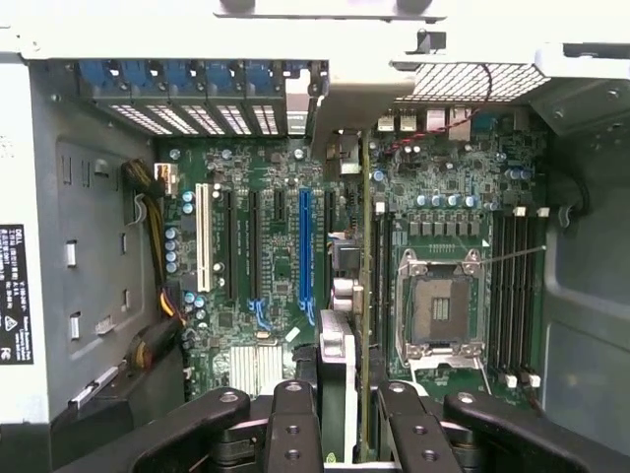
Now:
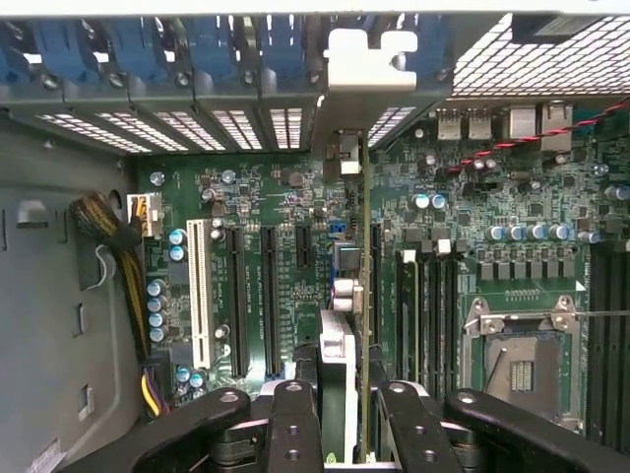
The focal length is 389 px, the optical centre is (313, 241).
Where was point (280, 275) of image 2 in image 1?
[262, 227]
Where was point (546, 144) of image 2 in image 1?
[452, 135]
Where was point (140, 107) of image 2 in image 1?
[174, 102]
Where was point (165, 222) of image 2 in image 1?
[180, 185]
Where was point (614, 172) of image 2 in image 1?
[511, 159]
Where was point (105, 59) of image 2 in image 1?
[155, 74]
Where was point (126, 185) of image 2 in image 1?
[152, 157]
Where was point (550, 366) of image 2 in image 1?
[462, 302]
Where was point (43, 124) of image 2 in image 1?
[111, 111]
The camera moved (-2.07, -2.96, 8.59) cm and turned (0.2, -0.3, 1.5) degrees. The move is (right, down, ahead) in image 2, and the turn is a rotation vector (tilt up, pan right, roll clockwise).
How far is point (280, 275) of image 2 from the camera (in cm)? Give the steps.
Same point in image 1: (262, 227)
Lens distortion: small
Corrected for the turn = (262, 227) rotated by (-0.2, 0.3, -1.5) degrees = (264, 230)
Parallax in y = 230 - 275 = -45 px
Pixels from centre = 230 - 241 = -11 px
Depth = (focal length * move down - pixels from centre * move ahead) / parallax = (389 * (-2.96) - (-11) * 8.59) / (-45) = (-1151.44 - (-94.49)) / (-45) = -1056.95 / (-45) = 23.5 cm
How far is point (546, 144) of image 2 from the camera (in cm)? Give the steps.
Same point in image 1: (452, 135)
Lens distortion: small
Corrected for the turn = (452, 135) rotated by (-0.2, 0.3, -1.5) degrees = (451, 133)
Parallax in x = 451 - 546 = -95 px
Pixels from centre = 451 - 313 = 138 px
Depth = (focal length * move right - pixels from centre * move ahead) / parallax = (389 * (-2.07) - 138 * 8.59) / (-95) = (-805.23 - 1185.42) / (-95) = -1990.65 / (-95) = 21.0 cm
